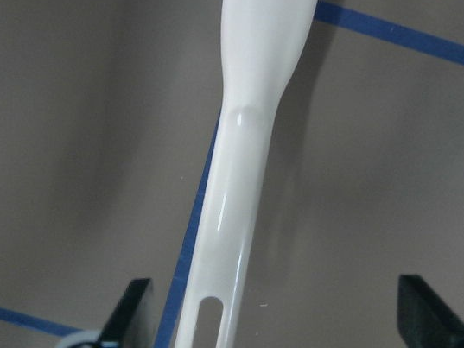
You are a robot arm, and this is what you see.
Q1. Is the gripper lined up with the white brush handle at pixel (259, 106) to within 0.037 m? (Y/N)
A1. N

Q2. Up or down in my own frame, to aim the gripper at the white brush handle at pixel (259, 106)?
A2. up

